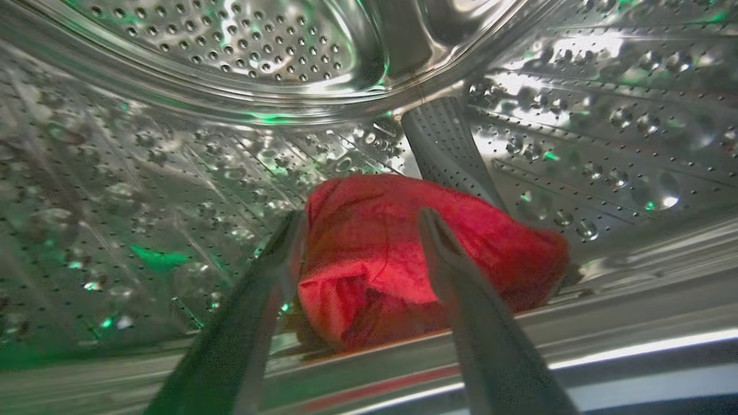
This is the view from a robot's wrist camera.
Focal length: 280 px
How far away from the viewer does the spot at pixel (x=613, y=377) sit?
12.1 centimetres

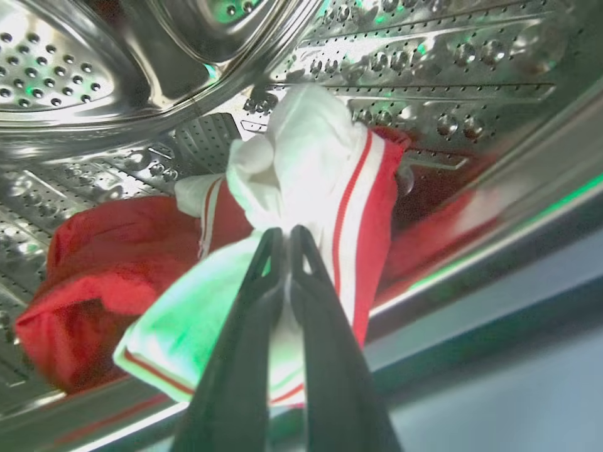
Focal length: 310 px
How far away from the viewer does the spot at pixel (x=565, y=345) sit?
9.7 centimetres

